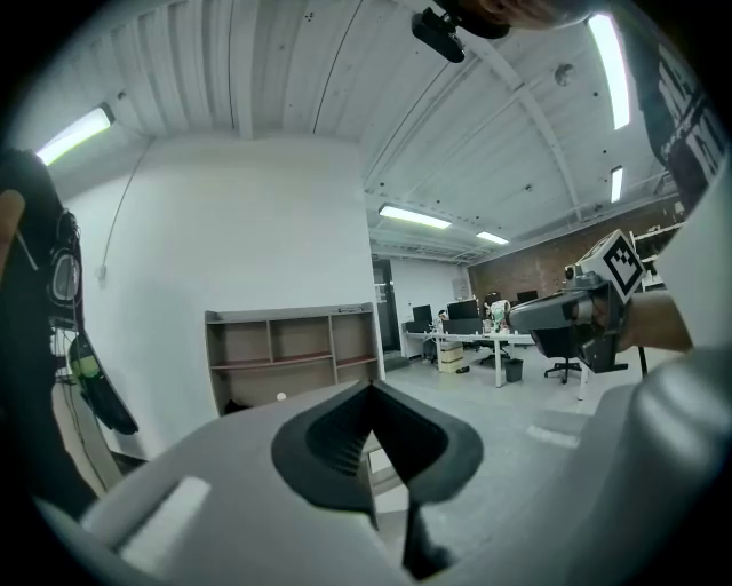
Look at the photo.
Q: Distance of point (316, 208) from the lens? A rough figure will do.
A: about 1.1 m
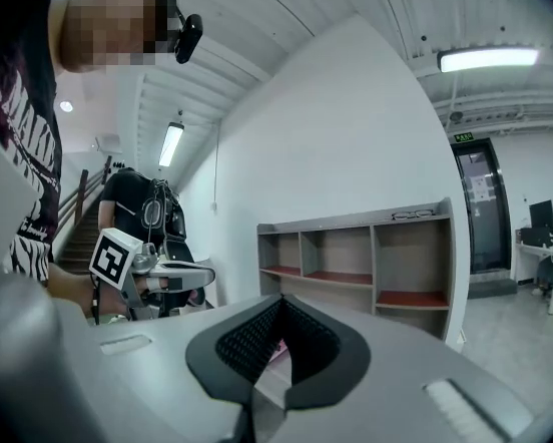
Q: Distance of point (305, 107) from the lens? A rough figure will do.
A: about 0.8 m
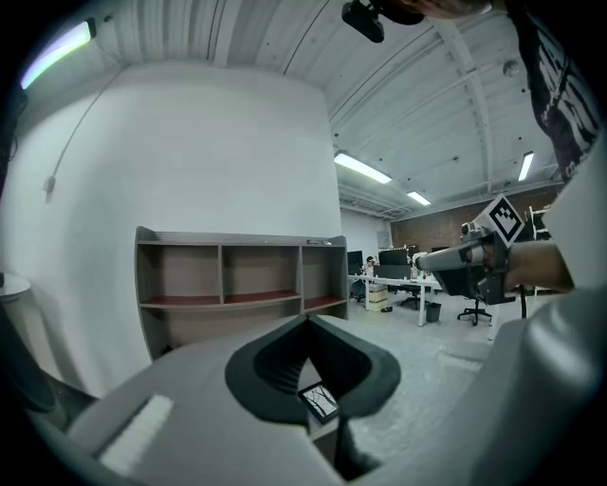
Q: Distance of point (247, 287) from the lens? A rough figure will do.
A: about 0.6 m
